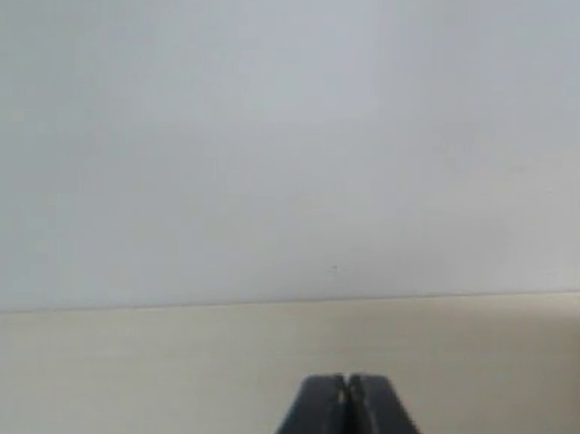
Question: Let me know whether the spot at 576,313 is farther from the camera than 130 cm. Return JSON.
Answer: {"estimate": false}

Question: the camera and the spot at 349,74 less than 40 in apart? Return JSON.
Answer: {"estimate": true}

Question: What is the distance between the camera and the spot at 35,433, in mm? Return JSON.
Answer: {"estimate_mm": 542}

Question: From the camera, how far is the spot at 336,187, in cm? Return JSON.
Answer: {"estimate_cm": 66.8}

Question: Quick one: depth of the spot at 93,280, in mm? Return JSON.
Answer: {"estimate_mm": 725}

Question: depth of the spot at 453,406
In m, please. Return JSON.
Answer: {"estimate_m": 0.524}

